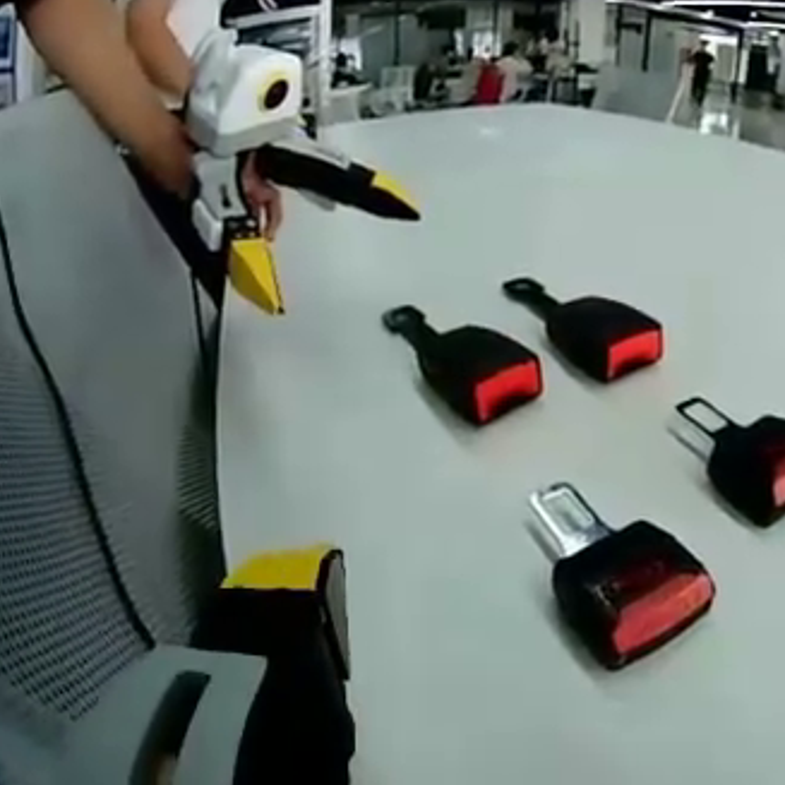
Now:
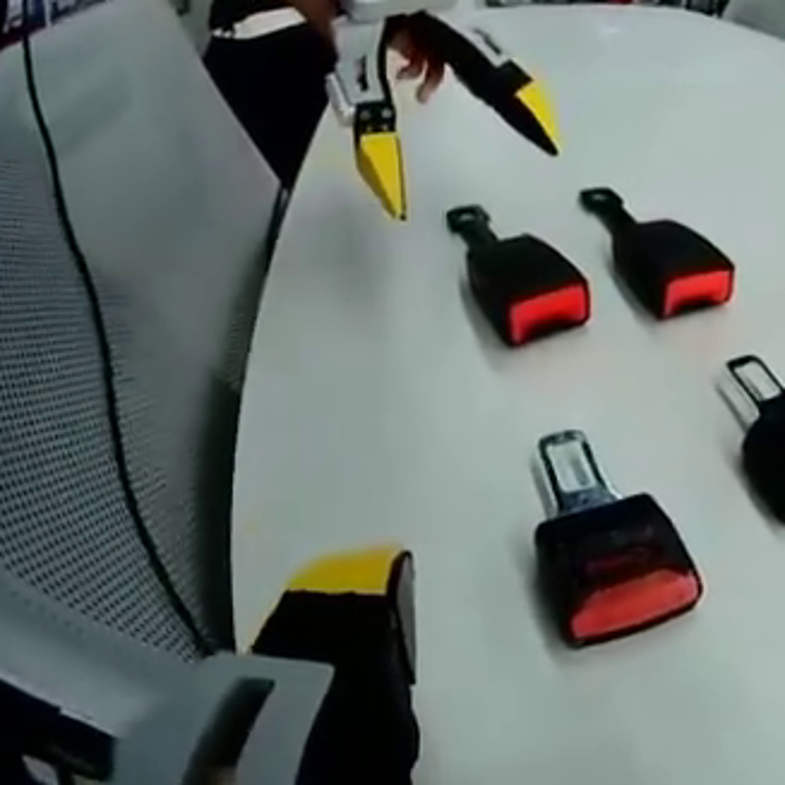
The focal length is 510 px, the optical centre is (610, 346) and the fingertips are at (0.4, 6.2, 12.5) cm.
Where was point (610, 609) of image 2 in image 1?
[642, 619]
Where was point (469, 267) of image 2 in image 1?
[420, 360]
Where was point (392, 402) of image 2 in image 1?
[376, 487]
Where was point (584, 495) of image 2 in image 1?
[585, 533]
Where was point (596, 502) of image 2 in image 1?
[599, 536]
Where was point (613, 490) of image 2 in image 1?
[610, 524]
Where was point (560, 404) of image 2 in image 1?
[535, 466]
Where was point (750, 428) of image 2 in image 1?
[709, 457]
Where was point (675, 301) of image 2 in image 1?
[617, 363]
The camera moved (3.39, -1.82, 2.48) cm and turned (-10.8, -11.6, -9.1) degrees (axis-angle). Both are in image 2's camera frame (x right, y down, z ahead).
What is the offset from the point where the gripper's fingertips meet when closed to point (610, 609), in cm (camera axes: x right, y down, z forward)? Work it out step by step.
Same point in image 1: (642, 619)
Lens distortion: noticeable, but triangulation still works here
Without the rotation = (642, 619) rotated by (10.8, 11.6, 9.1) degrees = (707, 520)
Parallax in x = 707 - 610 = 97 px
Pixels from centre = 707 - 610 = 97 px
Depth = (focal length × move right - pixels from centre × move ahead) / parallax = (510 × 3.39 - 97 × 2.48) / 97 = (1728.9 - 240.56) / 97 = 1488.34 / 97 = 15.3 cm
Right of the camera ≈ 0.0 cm
Down from the camera ≈ 8.7 cm
From the fingertips = (right, down, depth) - fingertips = (0.0, 8.7, 15.3) - (0.4, 6.2, 12.5) = (-0.4, 2.5, 2.8) cm
Is that point where the fingertips would close? no
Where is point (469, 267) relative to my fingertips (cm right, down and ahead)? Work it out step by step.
Same point in image 1: (420, 360)
Lens distortion: small
Without the rotation = (420, 360) rotated by (10.8, 11.6, 9.1) degrees = (536, 244)
Parallax in x = 536 - 469 = 67 px
Pixels from centre = 536 - 610 = -74 px
Depth = (focal length × move right - pixels from centre × move ahead) / parallax = (510 × 3.39 - (-74) × 2.48) / 67 = (1728.9 - (-183.52)) / 67 = 1912.42 / 67 = 28.5 cm
Right of the camera ≈ -8.2 cm
Down from the camera ≈ -4.6 cm
From the fingertips = (right, down, depth) - fingertips = (-8.2, -4.6, 28.5) - (0.4, 6.2, 12.5) = (-8.6, -10.8, 16.0) cm
Is that point where the fingertips would close? no
